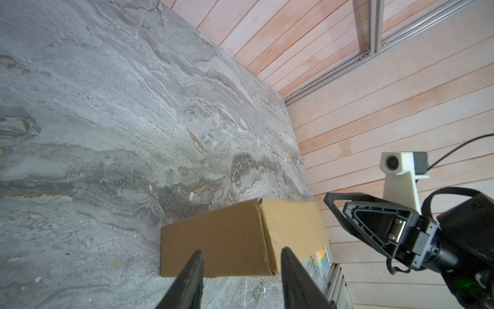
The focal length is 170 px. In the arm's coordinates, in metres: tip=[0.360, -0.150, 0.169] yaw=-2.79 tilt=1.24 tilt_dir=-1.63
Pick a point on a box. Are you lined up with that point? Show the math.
Box: pixel (227, 240)
Going straight down, the gripper lands at: (131, 267)
Gap right in the image ≈ 0.024 m
Gap up in the image ≈ 0.014 m
Image right, in the arm's axes = (cos(yaw), sin(yaw)) = (cos(-2.79), sin(-2.79)) = (-0.939, -0.344)
Image up, in the arm's axes = (-sin(yaw), cos(yaw)) = (0.344, -0.939)
Move = gap right · image right + gap up · image up = 0.024 · (-0.939, -0.344) + 0.014 · (0.344, -0.939) = (-0.018, -0.021) m
Target = tip + move = (0.360, -0.150) + (-0.018, -0.021) = (0.342, -0.171) m
Length of the move = √((-0.018)² + (-0.021)²) = 0.028 m
Lined up (within 0.02 m)? 0.028 ≥ 0.02, so no
